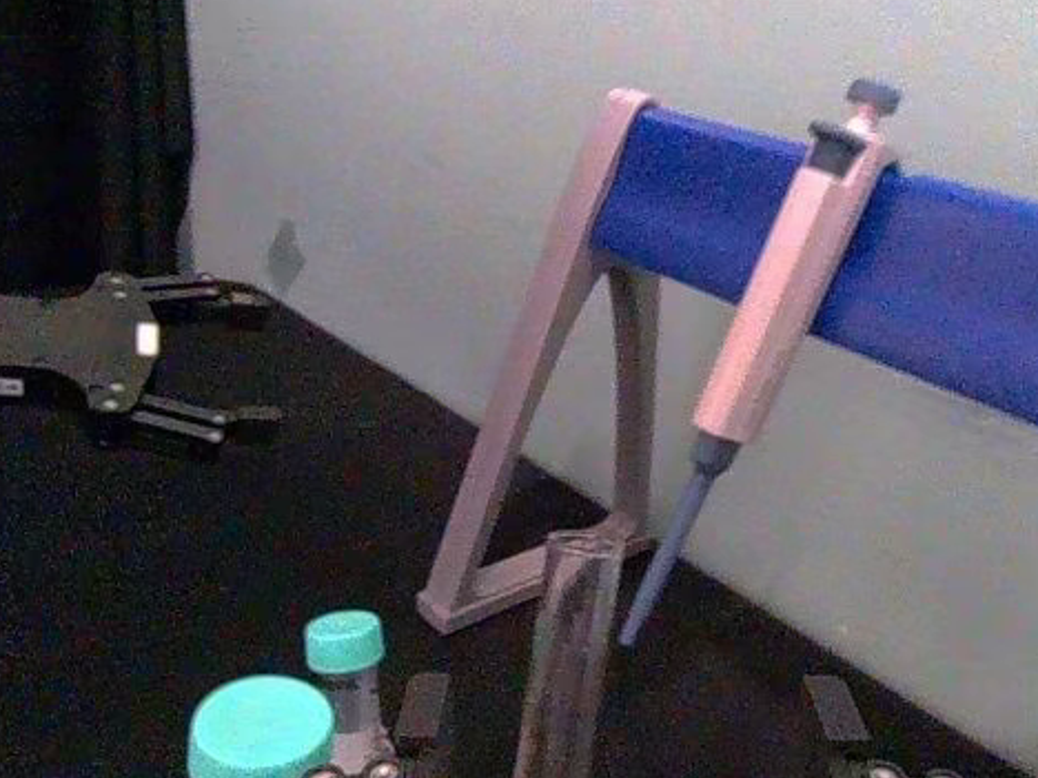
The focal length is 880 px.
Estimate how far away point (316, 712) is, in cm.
22.1
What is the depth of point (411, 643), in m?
0.440
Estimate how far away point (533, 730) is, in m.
0.207
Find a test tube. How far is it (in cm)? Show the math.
Location: (579, 570)
Edge pixels: (524, 708), (595, 719)
Apparent span = sqrt((595 - 524)^2 + (719 - 708)^2) = 72 px
Actual span ≈ 1.7 cm
Distance from the camera = focal length * actual span / apparent span = 880 * 1.7 / 72 = 20.8 cm
